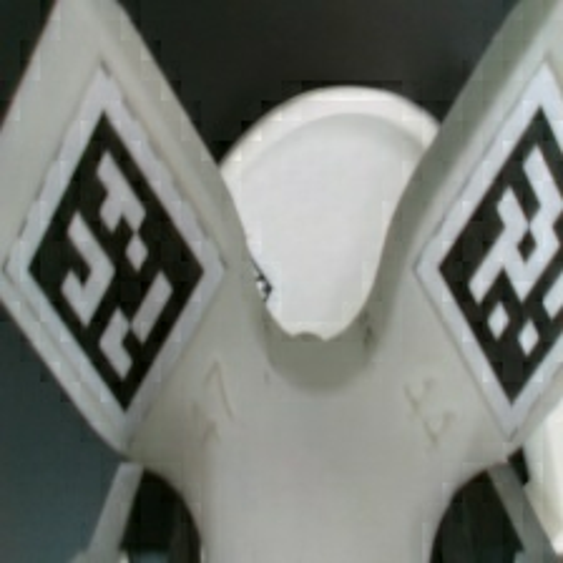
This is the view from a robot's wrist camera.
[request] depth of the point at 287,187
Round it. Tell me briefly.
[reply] 20cm or so.
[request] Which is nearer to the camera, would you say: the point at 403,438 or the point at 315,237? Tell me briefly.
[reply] Looks like the point at 403,438.
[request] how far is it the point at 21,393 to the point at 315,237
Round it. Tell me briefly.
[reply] About 16cm apart.
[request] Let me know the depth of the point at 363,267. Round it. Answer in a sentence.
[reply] The camera is 22cm from the point at 363,267.
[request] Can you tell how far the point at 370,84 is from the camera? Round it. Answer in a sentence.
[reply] It's roughly 20cm from the lens.
